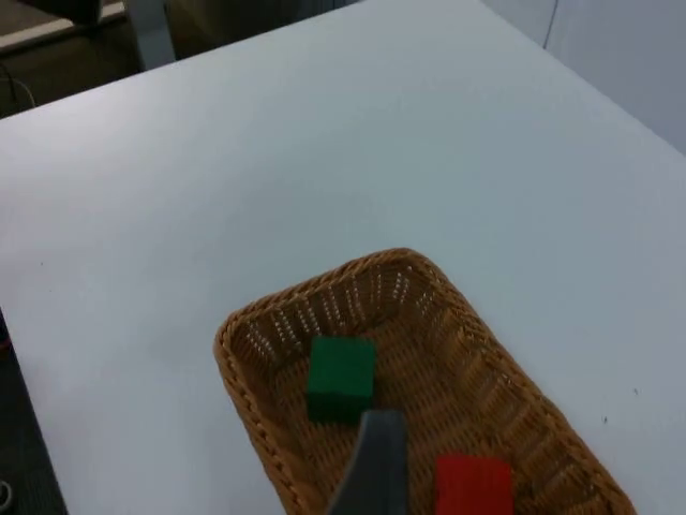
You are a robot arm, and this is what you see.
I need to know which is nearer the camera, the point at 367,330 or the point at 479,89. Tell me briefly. Closer: the point at 367,330
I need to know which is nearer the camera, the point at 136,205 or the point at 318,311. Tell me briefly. Closer: the point at 318,311
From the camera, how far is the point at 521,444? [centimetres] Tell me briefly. 48.3 cm, roughly.
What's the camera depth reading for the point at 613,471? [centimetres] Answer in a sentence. The depth is 50.1 cm.
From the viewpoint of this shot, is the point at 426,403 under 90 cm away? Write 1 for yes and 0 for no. 1
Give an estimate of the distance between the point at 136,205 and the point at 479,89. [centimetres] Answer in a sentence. The distance is about 42.3 cm.
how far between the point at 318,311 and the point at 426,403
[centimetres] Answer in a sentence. They're about 11.5 cm apart.
